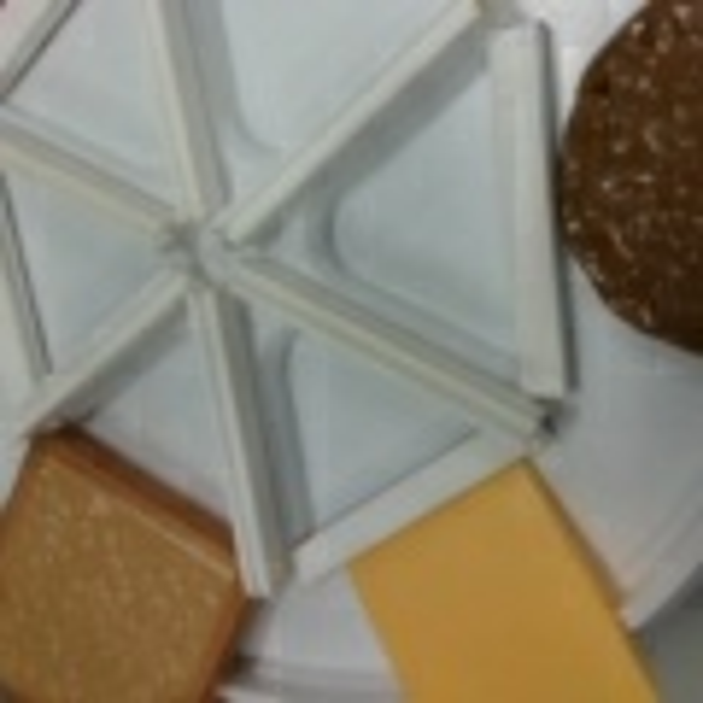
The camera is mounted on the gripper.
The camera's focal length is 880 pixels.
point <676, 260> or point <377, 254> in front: point <676, 260>
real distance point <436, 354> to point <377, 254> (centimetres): 3.0
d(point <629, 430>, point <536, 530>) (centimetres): 3.3
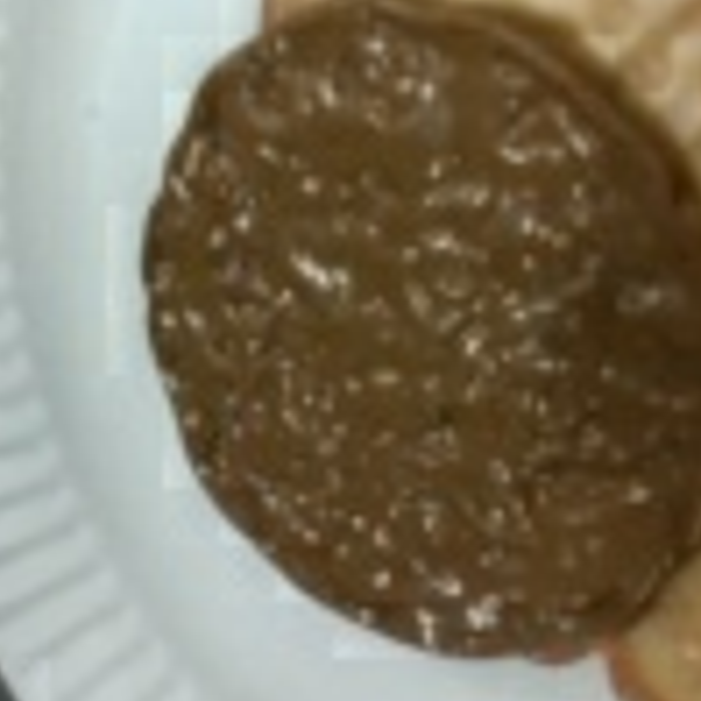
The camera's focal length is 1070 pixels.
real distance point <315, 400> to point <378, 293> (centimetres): 1.7
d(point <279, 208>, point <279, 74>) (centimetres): 1.5
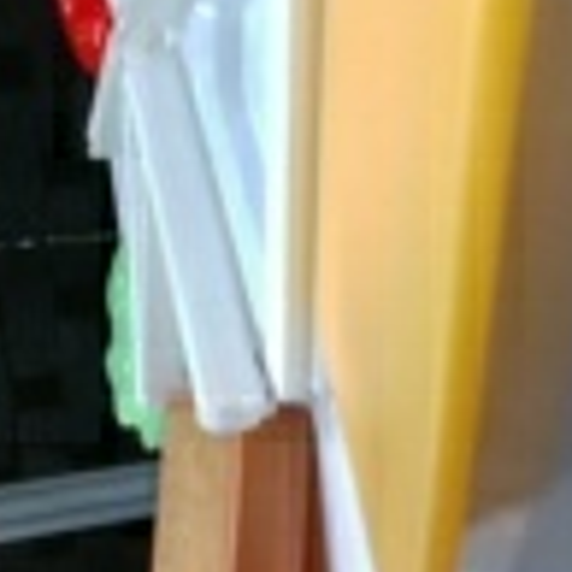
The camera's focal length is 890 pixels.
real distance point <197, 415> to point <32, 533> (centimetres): 39.2
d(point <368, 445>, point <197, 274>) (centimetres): 6.9
